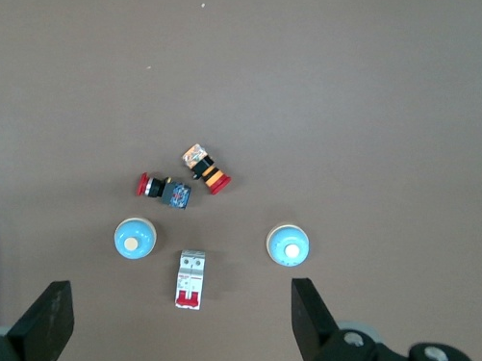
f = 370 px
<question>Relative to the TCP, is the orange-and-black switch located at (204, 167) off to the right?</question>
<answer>Yes.</answer>
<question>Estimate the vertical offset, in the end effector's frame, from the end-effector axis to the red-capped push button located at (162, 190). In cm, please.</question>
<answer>Move the gripper 4.5 cm down.</answer>
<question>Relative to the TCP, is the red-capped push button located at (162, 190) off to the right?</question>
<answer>No.</answer>
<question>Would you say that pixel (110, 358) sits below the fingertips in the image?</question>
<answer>Yes.</answer>
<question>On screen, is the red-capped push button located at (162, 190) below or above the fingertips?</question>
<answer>In the image, the red-capped push button located at (162, 190) is above the fingertips.</answer>
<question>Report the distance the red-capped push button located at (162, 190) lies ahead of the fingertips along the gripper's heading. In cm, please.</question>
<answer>Estimated 39.4 cm.</answer>
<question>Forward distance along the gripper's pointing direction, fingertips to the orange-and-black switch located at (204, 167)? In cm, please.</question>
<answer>Roughly 39.3 cm ahead of the tips.</answer>
